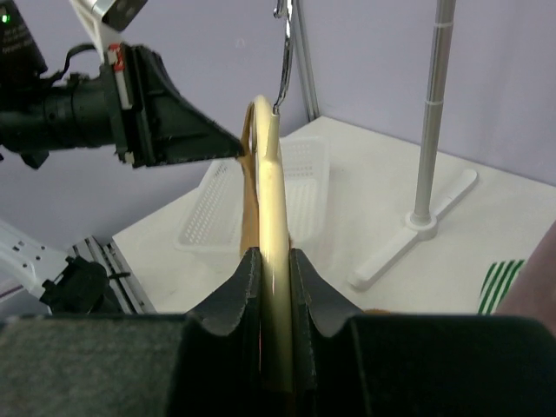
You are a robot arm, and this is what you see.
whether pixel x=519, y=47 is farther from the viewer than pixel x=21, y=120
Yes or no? yes
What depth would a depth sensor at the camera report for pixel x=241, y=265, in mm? Somewhere near 120 mm.
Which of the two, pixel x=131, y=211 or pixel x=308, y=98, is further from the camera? The more distant is pixel x=308, y=98.
